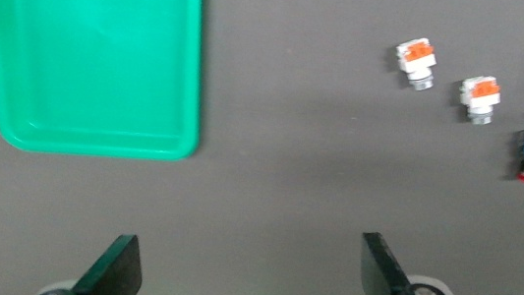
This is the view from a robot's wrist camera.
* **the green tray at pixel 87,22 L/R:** Left
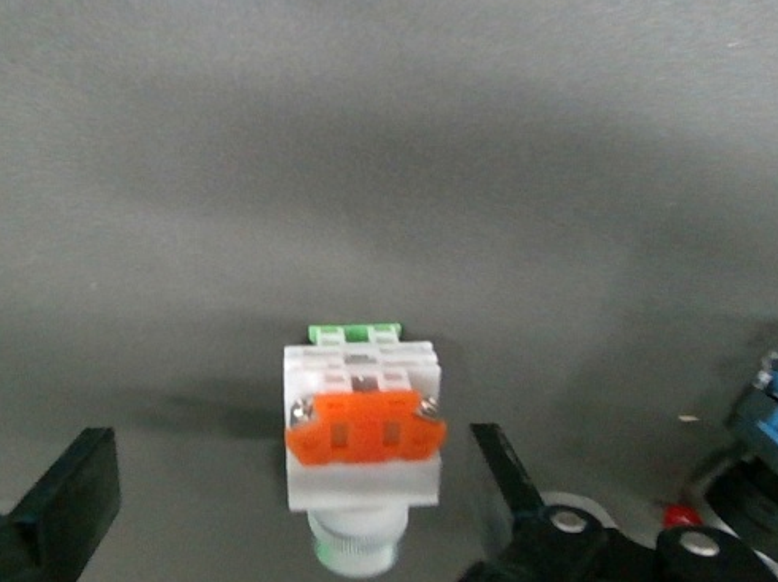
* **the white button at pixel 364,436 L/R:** Right
